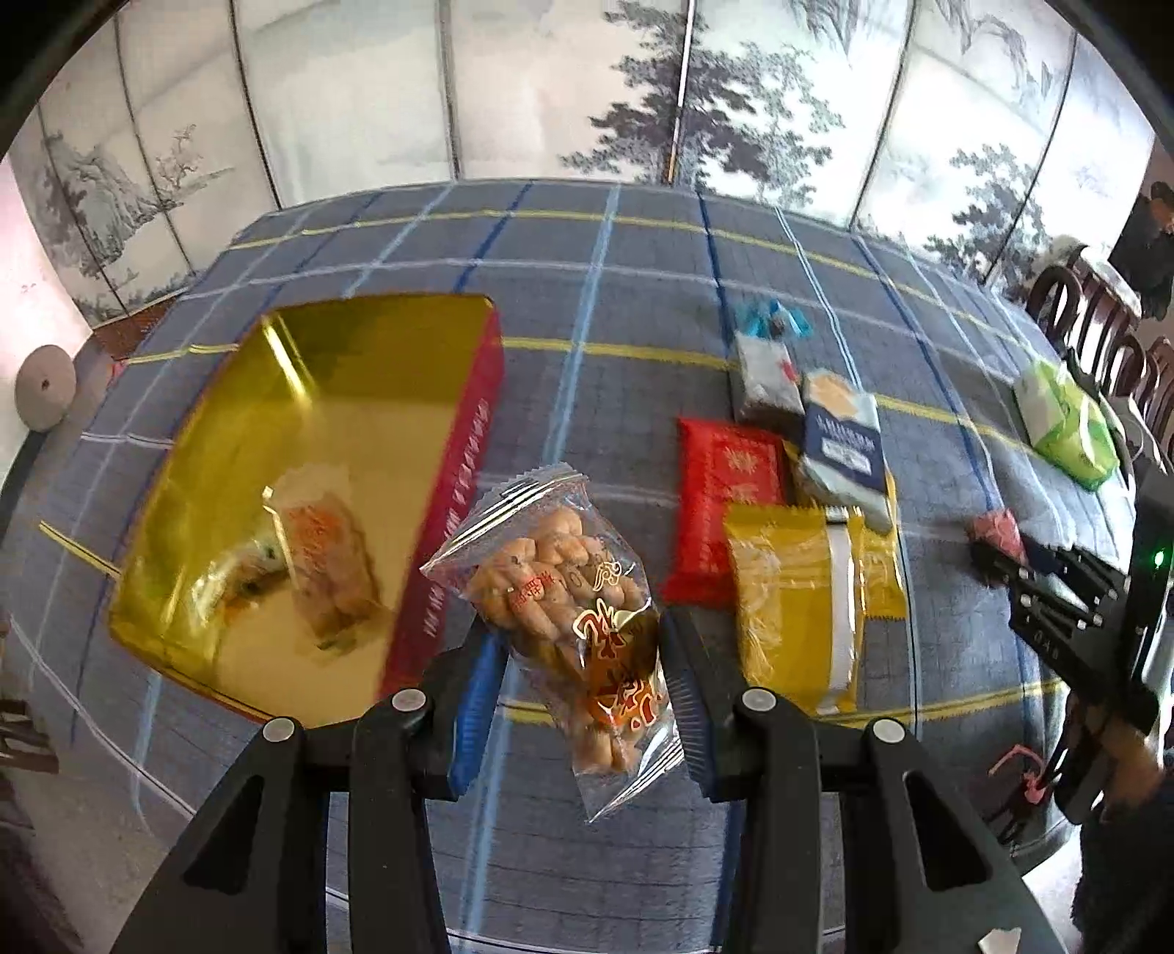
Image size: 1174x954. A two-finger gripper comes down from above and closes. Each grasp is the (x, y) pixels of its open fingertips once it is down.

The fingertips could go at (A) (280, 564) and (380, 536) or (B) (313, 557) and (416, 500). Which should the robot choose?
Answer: A

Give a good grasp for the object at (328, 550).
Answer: [[281, 575], [379, 515]]

